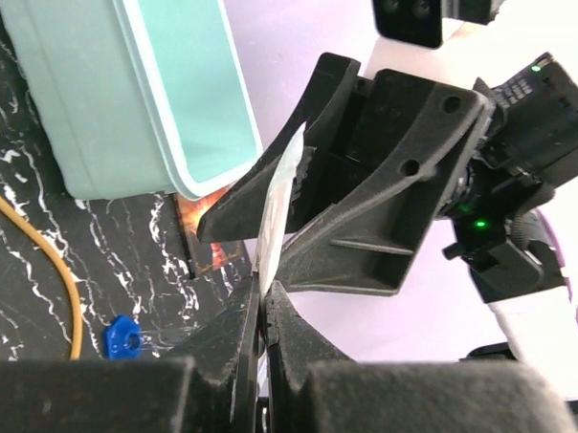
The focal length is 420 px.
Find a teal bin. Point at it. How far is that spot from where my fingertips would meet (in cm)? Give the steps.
Where the fingertips would meet: at (260, 282), depth ≈ 14.9 cm
Teal bin: at (108, 95), depth ≈ 34.0 cm
Ahead = object depth − fingertip depth = 34.0 − 14.9 = 19.1 cm
Right of the fingertips ≈ -12.9 cm
Down from the fingertips ≈ -13.2 cm
Straight-line distance = √(ahead² + right² + down²) = √(19.1² + (-12.9)² + (-13.2)²) = 26.6 cm
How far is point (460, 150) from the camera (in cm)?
18.2
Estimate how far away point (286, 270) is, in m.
0.167
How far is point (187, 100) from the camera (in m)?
0.525
